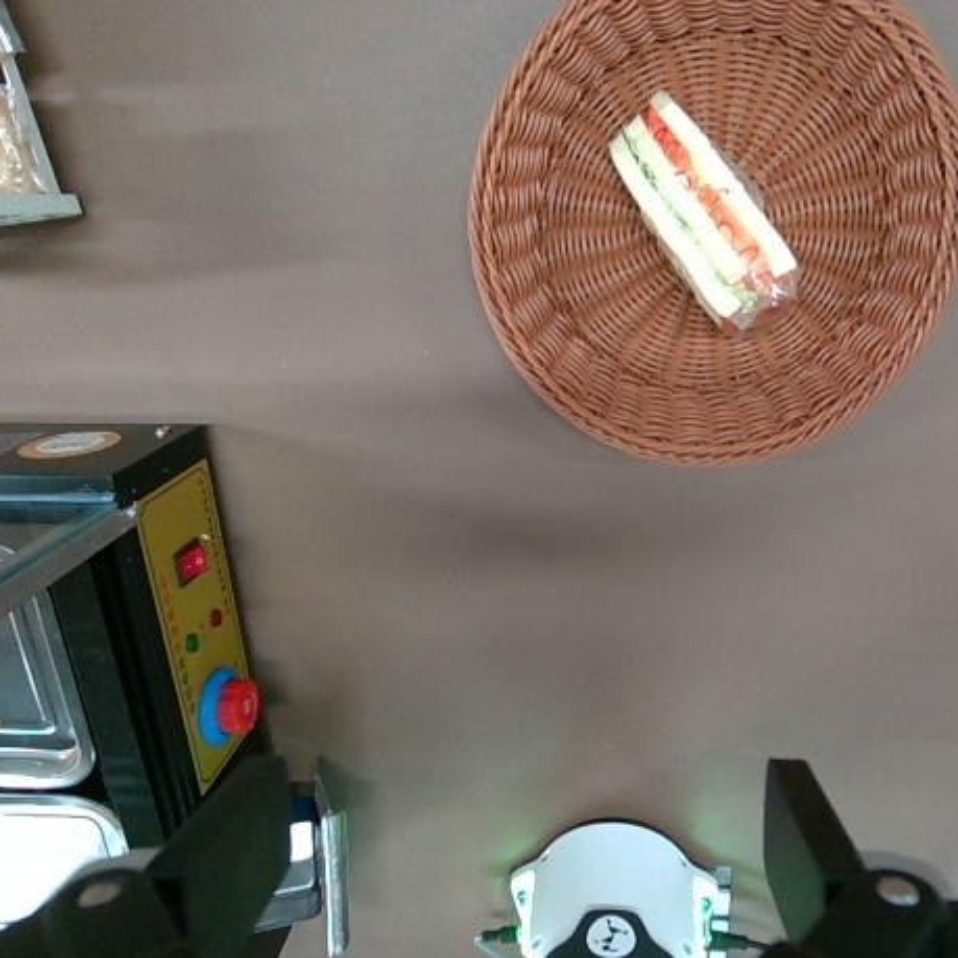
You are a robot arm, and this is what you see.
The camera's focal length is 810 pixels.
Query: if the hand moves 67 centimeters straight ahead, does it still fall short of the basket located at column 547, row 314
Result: no
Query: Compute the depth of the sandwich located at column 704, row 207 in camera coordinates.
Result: Close to 44.1 centimeters.
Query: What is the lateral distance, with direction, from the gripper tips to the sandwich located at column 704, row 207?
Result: Maybe 7.4 centimeters right.
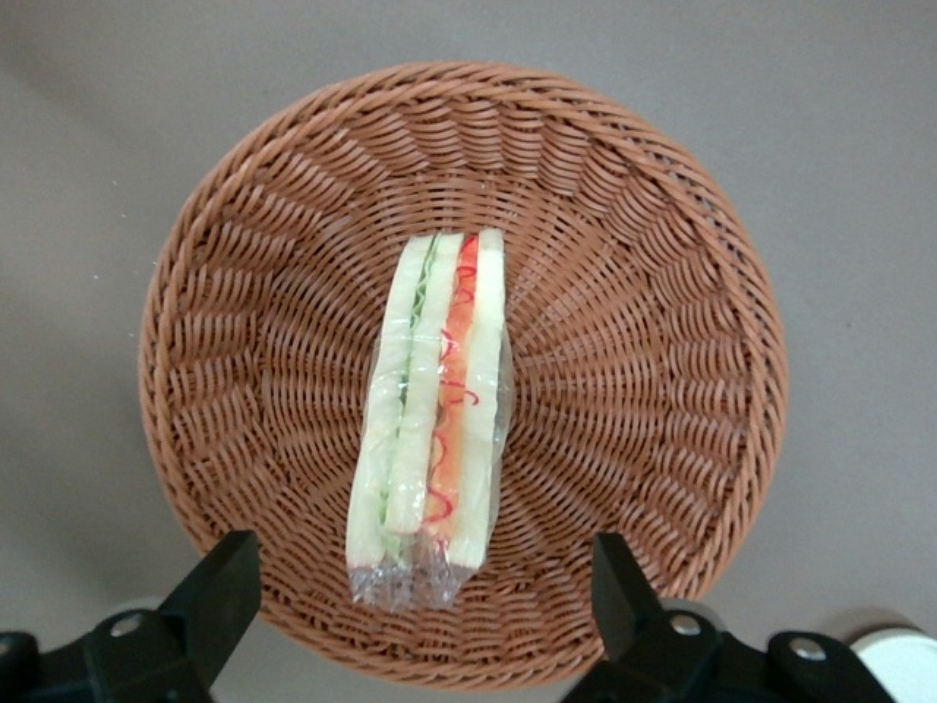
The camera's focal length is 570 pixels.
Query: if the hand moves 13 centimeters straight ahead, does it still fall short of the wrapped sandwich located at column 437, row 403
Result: no
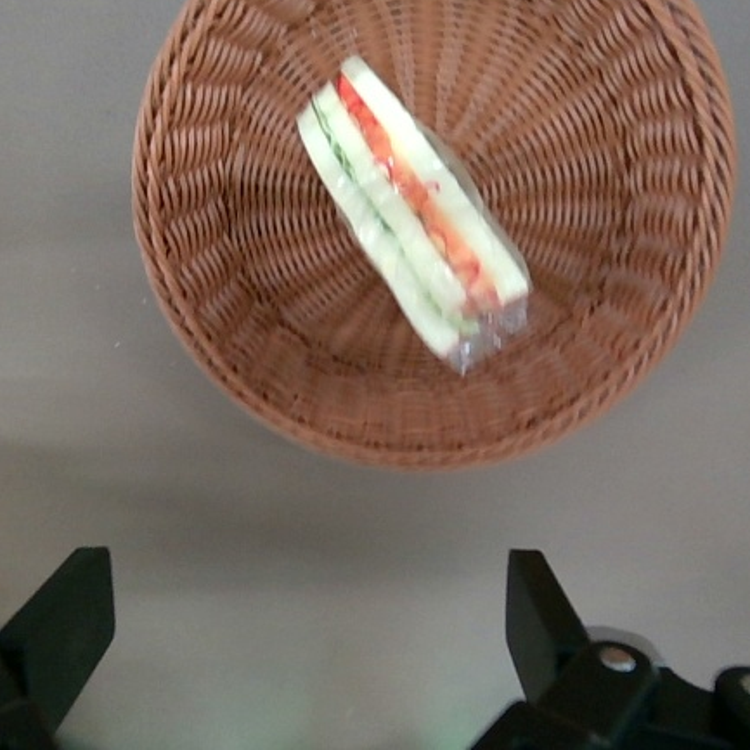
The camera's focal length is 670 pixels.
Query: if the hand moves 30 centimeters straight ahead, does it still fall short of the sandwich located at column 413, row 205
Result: no
